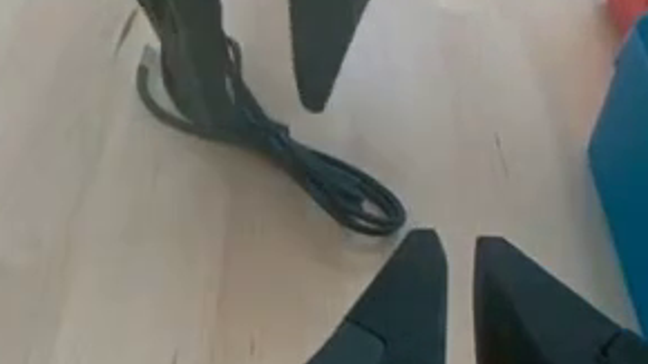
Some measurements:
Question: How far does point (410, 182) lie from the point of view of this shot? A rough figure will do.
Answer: roughly 292mm

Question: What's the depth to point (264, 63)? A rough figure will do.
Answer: roughly 325mm

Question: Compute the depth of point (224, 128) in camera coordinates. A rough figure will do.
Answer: roughly 290mm

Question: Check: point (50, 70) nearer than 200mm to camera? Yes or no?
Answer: no

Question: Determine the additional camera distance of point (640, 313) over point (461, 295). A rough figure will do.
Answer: roughly 176mm

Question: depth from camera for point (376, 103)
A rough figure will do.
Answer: roughly 319mm

